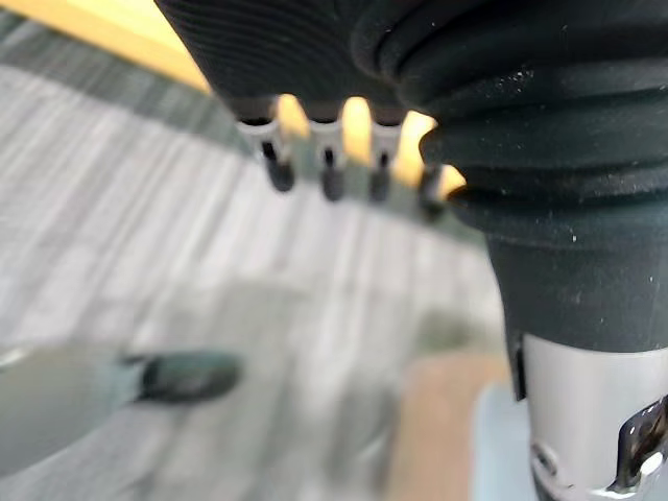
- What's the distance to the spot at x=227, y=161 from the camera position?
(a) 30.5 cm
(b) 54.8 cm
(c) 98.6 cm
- b
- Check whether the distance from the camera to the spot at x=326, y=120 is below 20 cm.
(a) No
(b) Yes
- b
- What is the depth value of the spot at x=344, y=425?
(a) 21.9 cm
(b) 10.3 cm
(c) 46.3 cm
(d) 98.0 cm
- c
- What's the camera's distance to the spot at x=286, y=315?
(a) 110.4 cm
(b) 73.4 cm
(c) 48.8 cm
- c
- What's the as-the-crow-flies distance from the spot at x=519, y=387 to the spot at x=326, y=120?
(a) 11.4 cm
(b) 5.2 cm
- a
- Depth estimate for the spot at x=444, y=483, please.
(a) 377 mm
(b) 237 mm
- a
